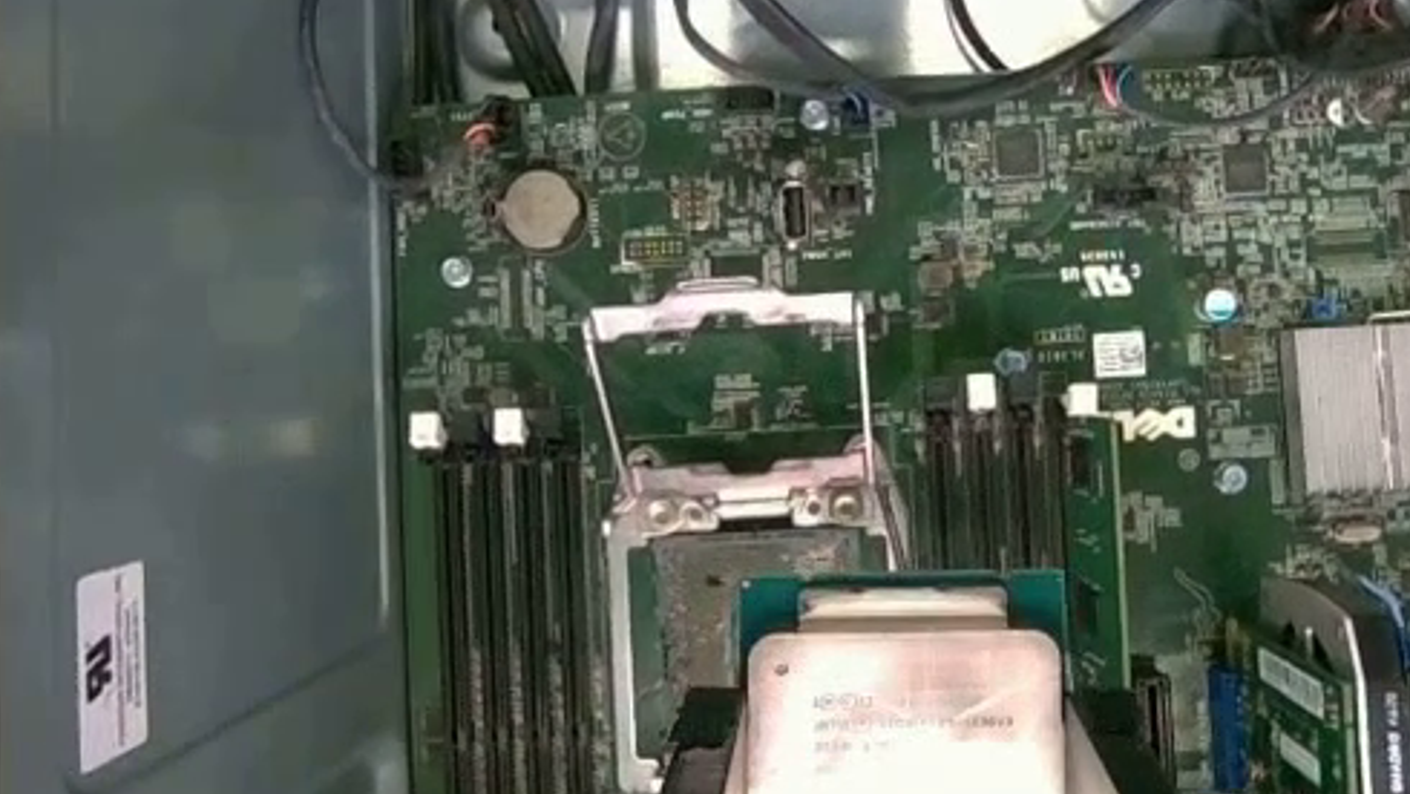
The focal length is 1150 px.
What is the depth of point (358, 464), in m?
0.275
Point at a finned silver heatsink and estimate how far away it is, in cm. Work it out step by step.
Position in the image: (1379, 395)
Endpoints: (1376, 326), (1388, 490)
Size in the image = sqrt((1388 - 1376)^2 + (490 - 326)^2) = 164 px
Physical size: about 4.0 cm
Depth = focal length * physical size / size in the image = 1150 * 4.0 / 164 = 28.0 cm
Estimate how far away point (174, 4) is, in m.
0.205
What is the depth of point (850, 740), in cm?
14.9
